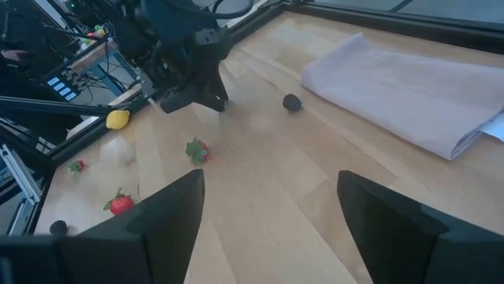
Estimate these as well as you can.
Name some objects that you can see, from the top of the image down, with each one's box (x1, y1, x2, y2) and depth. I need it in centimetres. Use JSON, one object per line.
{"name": "folded white cloth", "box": [302, 33, 504, 160], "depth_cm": 26.9}
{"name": "blackberry", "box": [283, 94, 302, 112], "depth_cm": 37.8}
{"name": "yellow lemon", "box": [106, 110, 130, 130], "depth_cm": 60.7}
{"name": "red strawberry", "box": [186, 137, 209, 166], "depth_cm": 38.8}
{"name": "red strawberry", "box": [103, 188, 135, 215], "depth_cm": 37.7}

